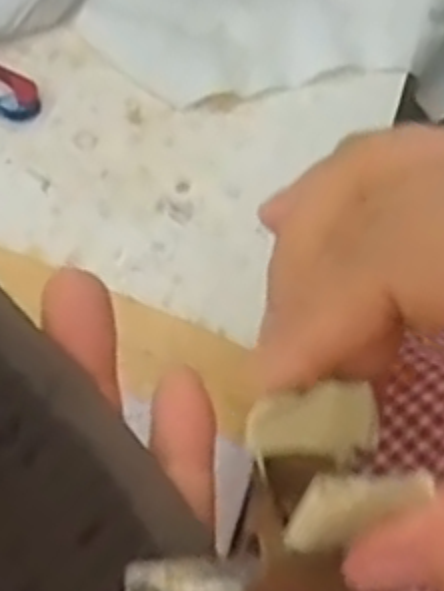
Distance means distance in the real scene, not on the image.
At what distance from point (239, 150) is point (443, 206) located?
24.6 cm

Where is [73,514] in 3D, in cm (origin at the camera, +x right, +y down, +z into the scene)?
(-3.0, 4.4, 23.2)

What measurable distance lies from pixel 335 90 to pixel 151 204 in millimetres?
94

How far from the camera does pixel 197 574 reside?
23.1 centimetres

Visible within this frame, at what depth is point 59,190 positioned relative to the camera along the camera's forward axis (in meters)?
0.430

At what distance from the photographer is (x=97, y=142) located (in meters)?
0.442

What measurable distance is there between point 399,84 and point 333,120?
36 mm

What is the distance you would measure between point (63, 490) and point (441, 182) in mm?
98

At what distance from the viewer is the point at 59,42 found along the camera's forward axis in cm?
46.2

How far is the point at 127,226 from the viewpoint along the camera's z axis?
16.83 inches

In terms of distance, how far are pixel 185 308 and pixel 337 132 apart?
10.3 cm

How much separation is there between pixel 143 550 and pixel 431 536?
0.061 metres

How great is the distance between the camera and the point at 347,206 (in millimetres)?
232

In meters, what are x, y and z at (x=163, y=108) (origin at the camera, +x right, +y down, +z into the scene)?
(-0.024, -0.076, 0.450)

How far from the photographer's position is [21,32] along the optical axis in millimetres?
461

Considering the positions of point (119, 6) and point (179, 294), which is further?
point (119, 6)

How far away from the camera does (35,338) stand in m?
0.237

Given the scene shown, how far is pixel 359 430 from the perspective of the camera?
23.2 cm

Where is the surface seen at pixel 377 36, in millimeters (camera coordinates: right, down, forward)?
(66, -110, 471)
